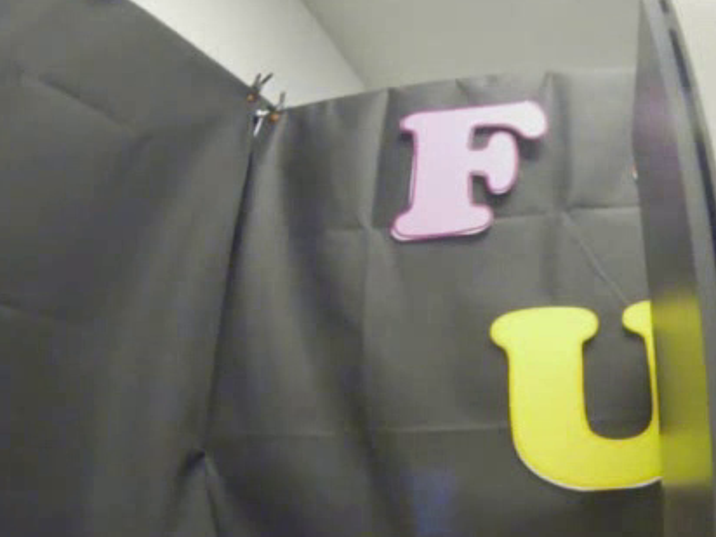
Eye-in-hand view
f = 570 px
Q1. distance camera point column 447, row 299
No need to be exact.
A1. The estimated depth of point column 447, row 299 from the camera is 95 centimeters.

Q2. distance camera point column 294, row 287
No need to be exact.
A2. The estimated depth of point column 294, row 287 from the camera is 108 centimeters.

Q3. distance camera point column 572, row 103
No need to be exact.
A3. The estimated depth of point column 572, row 103 from the camera is 108 centimeters.

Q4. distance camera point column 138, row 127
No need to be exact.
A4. The estimated depth of point column 138, row 127 from the camera is 102 centimeters.

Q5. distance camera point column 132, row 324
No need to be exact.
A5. The estimated depth of point column 132, row 324 from the camera is 92 centimeters.

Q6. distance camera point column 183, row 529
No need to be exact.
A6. The estimated depth of point column 183, row 529 from the camera is 83 centimeters.

